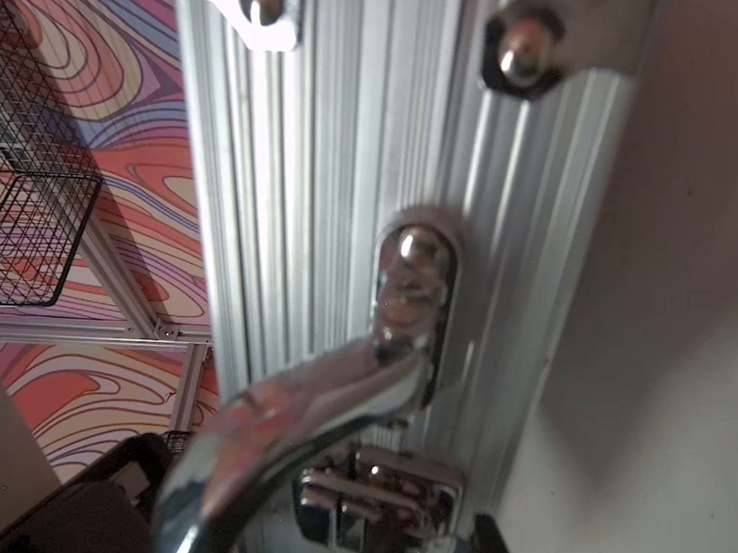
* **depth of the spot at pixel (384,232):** 77 mm
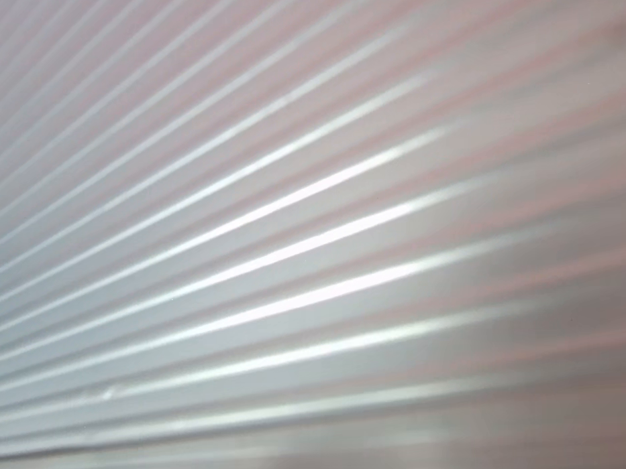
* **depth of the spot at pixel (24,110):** 83 mm
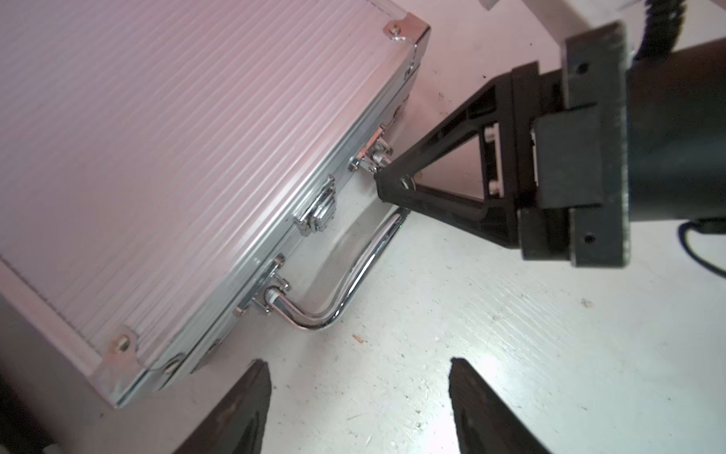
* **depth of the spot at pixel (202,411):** 147 mm
